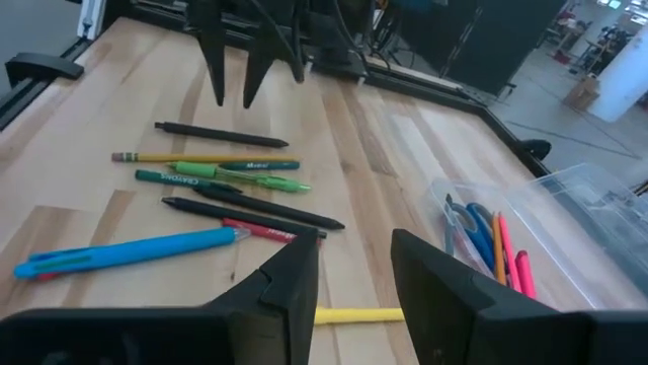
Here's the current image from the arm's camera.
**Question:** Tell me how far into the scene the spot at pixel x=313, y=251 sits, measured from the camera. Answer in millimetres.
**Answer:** 88 millimetres

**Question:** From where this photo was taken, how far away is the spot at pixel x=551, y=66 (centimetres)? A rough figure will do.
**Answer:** 414 centimetres

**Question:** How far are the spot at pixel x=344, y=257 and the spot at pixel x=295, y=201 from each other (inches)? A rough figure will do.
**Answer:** 3 inches

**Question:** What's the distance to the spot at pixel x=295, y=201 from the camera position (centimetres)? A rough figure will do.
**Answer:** 33 centimetres

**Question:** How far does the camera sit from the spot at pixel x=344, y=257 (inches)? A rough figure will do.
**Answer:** 12 inches

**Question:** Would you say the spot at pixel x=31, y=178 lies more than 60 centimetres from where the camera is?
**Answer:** no

